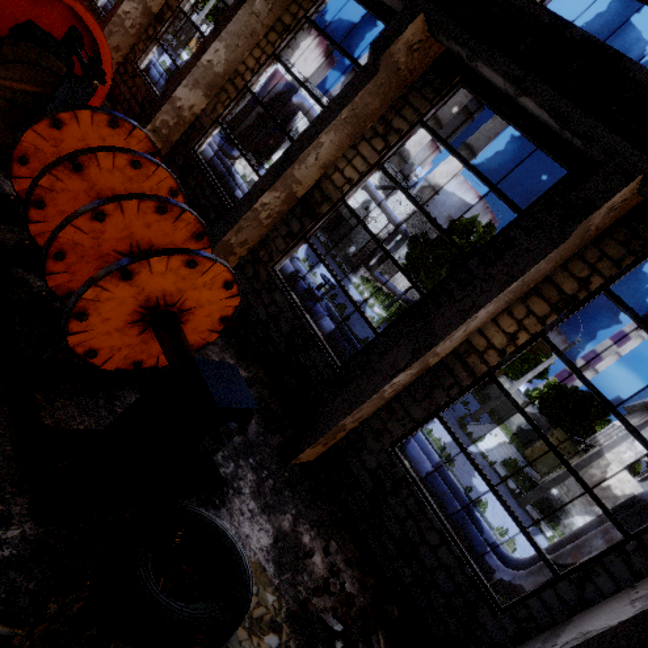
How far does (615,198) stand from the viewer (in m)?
5.42

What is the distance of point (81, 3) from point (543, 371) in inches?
1919

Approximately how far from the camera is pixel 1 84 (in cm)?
622

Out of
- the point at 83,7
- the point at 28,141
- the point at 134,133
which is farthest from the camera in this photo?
the point at 83,7

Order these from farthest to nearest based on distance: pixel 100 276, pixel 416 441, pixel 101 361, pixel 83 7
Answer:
pixel 416 441
pixel 83 7
pixel 101 361
pixel 100 276

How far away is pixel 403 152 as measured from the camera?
57.8 meters

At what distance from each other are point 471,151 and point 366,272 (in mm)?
26220

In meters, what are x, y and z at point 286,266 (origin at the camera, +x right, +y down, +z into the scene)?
(-1.12, -1.73, 13.02)

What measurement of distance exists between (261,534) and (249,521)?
0.80 ft

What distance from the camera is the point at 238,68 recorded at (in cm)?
1090

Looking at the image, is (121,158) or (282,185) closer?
(121,158)

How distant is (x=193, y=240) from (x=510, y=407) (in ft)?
148

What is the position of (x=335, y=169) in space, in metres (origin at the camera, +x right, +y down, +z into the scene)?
(0.25, -3.15, 8.81)

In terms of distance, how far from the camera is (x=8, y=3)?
7518 mm

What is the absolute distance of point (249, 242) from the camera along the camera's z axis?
931 centimetres

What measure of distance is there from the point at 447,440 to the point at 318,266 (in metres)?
11.7

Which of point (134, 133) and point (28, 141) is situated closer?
point (28, 141)

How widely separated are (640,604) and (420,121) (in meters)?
8.12

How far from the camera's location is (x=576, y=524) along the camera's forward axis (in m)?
23.6

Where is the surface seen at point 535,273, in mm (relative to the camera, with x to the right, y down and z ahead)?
(3101, -731, 6084)

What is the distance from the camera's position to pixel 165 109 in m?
10.8

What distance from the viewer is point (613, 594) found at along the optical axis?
522cm
